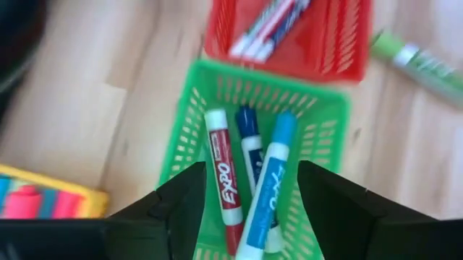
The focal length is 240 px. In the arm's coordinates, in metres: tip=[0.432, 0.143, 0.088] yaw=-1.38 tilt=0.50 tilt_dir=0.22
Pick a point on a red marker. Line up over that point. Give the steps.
Red marker: pixel (220, 177)
Where the gripper would land: (246, 170)
Error right in the image ≈ -0.023 m
Error up in the image ≈ -0.006 m
Image right, in the arm's axes = (cos(yaw), sin(yaw)) = (cos(-1.38), sin(-1.38)) = (0.190, -0.982)
Image up, in the arm's axes = (-sin(yaw), cos(yaw)) = (0.982, 0.190)
Move = error right · image right + error up · image up = -0.023 · (0.190, -0.982) + (-0.006) · (0.982, 0.190) = (-0.010, 0.021) m
Goal = tip + move = (0.432, 0.143) + (-0.010, 0.021) = (0.422, 0.164) m
Length of the move = √((-0.010)² + 0.021²) = 0.023 m
Lined up before moving (within 0.02 m)? 0.023 ≥ 0.02, so no
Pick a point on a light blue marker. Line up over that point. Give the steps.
Light blue marker: pixel (268, 189)
Where the gripper would land: (246, 170)
Error right in the image ≈ 0.015 m
Error up in the image ≈ -0.014 m
Image right, in the arm's axes = (cos(yaw), sin(yaw)) = (cos(-1.38), sin(-1.38)) = (0.190, -0.982)
Image up, in the arm's axes = (-sin(yaw), cos(yaw)) = (0.982, 0.190)
Move = error right · image right + error up · image up = 0.015 · (0.190, -0.982) + (-0.014) · (0.982, 0.190) = (-0.011, -0.017) m
Goal = tip + move = (0.432, 0.143) + (-0.011, -0.017) = (0.421, 0.126) m
Length of the move = √((-0.011)² + (-0.017)²) = 0.02025 m
Lined up before moving (within 0.02 m)? 0.02025 ≥ 0.02, so no
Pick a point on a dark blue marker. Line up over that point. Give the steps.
Dark blue marker: pixel (249, 139)
Where the gripper would land: (246, 170)
Error right in the image ≈ 0.002 m
Error up in the image ≈ 0.026 m
Image right, in the arm's axes = (cos(yaw), sin(yaw)) = (cos(-1.38), sin(-1.38)) = (0.190, -0.982)
Image up, in the arm's axes = (-sin(yaw), cos(yaw)) = (0.982, 0.190)
Move = error right · image right + error up · image up = 0.002 · (0.190, -0.982) + 0.026 · (0.982, 0.190) = (0.026, 0.003) m
Goal = tip + move = (0.432, 0.143) + (0.026, 0.003) = (0.458, 0.146) m
Length of the move = √(0.026² + 0.003²) = 0.026 m
Lined up before moving (within 0.02 m)? 0.026 ≥ 0.02, so no
